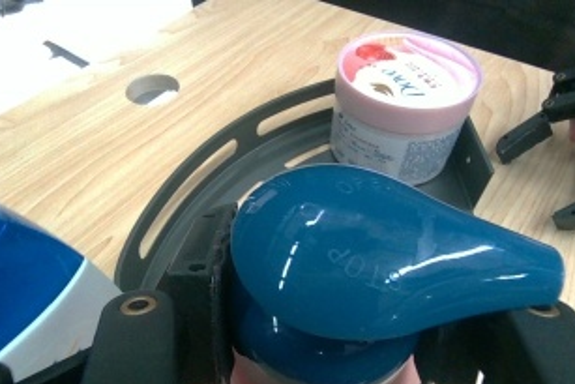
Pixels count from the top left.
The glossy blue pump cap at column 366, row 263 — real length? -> 2 inches
